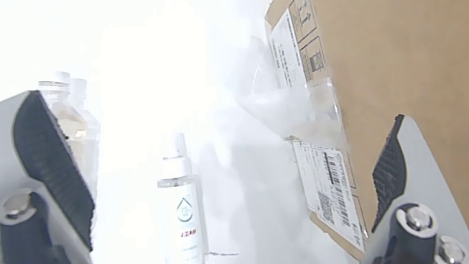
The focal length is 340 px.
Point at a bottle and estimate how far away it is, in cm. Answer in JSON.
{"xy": [179, 202], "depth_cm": 33.6}
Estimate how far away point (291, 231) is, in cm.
38.2
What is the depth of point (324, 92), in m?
0.254
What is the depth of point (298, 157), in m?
0.379
